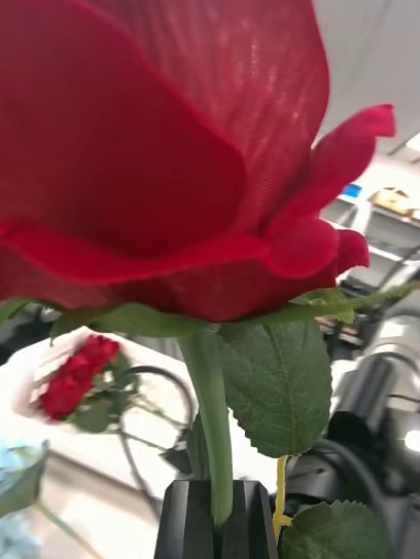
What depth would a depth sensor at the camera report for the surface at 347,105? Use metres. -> approximately 4.10 m
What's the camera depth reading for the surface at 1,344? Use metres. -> approximately 2.05 m
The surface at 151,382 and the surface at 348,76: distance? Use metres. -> approximately 3.66 m
